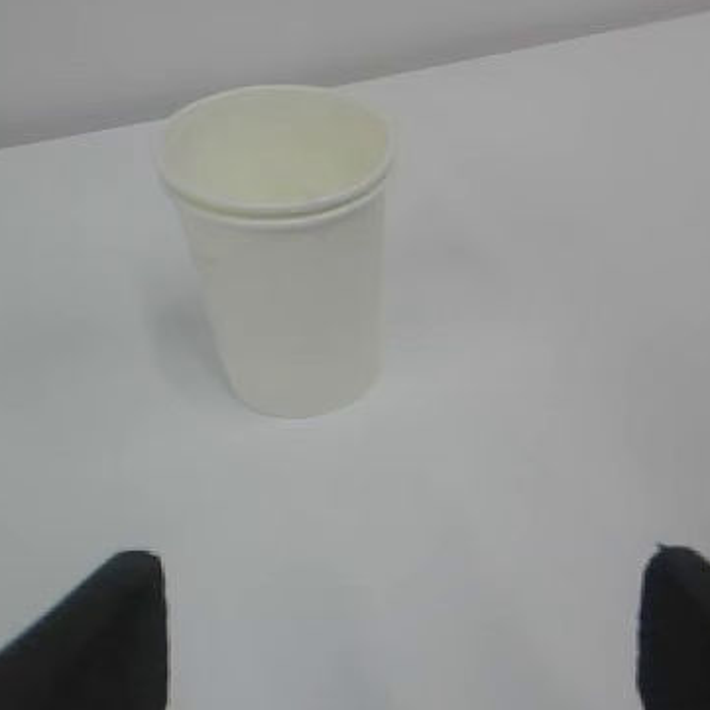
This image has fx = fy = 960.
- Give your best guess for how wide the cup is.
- About 56 millimetres
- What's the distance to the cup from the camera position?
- About 312 millimetres
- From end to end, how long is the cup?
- About 105 millimetres
